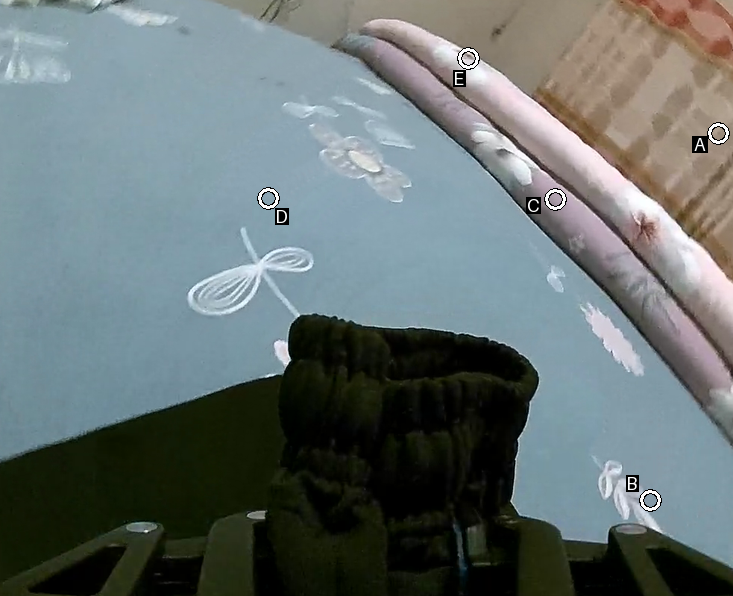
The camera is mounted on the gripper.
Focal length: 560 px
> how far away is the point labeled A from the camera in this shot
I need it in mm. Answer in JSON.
{"result_mm": 2059}
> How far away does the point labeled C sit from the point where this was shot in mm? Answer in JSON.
{"result_mm": 1138}
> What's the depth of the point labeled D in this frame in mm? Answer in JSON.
{"result_mm": 522}
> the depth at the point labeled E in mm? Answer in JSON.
{"result_mm": 1370}
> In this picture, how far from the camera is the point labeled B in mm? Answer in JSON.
{"result_mm": 506}
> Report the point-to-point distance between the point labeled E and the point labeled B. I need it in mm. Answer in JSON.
{"result_mm": 1214}
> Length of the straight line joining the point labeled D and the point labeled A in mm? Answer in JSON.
{"result_mm": 2354}
